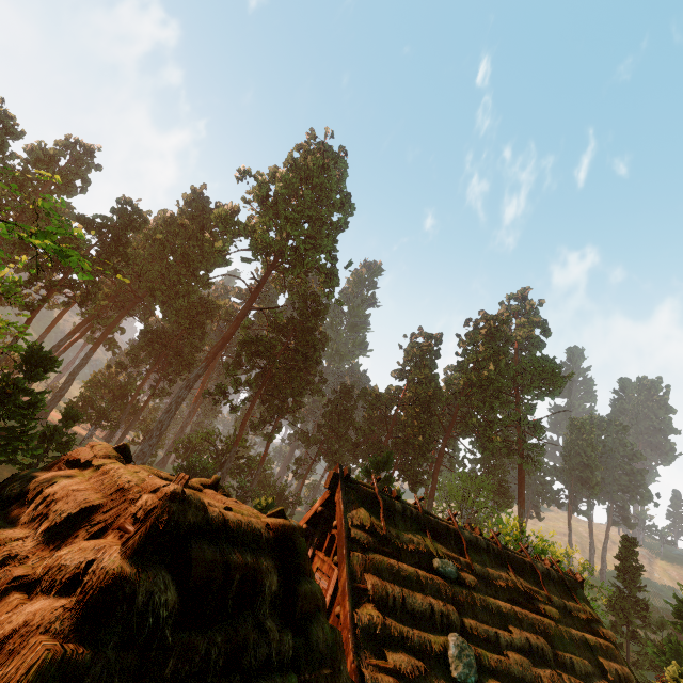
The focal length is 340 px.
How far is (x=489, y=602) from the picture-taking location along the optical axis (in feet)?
34.6

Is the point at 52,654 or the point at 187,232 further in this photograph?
the point at 187,232

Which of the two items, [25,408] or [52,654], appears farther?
[25,408]

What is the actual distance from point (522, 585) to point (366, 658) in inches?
312

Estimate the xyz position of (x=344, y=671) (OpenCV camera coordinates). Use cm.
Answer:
(5, 559, 578)

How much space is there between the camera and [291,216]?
42844 mm

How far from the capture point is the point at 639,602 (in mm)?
39750

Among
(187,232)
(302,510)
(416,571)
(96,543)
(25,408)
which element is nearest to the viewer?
(96,543)

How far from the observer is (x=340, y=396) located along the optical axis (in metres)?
55.2

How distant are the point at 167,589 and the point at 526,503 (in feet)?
288

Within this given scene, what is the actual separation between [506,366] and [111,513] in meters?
57.2

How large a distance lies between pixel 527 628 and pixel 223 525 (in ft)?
37.3

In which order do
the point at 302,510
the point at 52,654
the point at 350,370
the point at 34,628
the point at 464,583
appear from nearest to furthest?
1. the point at 52,654
2. the point at 34,628
3. the point at 464,583
4. the point at 302,510
5. the point at 350,370

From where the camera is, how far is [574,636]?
11.6 metres

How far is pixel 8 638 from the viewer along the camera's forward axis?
121 inches

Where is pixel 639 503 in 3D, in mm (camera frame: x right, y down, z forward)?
(63488, 34413, 72688)

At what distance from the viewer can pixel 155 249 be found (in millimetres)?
44594

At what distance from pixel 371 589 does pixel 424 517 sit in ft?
13.3

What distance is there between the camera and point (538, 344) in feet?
210

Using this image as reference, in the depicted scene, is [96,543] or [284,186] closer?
[96,543]

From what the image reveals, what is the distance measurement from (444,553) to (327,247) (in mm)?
38548

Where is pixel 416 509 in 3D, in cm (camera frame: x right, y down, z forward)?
(269, 601, 1220)

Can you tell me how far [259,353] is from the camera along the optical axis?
4003 centimetres
